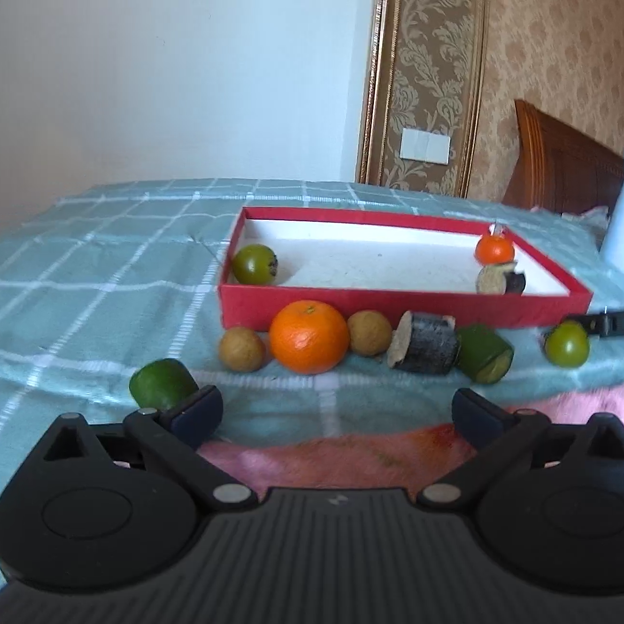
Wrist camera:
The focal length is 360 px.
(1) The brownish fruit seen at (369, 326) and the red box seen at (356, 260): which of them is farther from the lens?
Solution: red box
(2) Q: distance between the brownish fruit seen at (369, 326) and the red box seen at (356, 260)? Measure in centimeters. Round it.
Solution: 15
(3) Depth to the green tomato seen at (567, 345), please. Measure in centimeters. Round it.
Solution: 21
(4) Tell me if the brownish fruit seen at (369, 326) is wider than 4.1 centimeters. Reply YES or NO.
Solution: NO
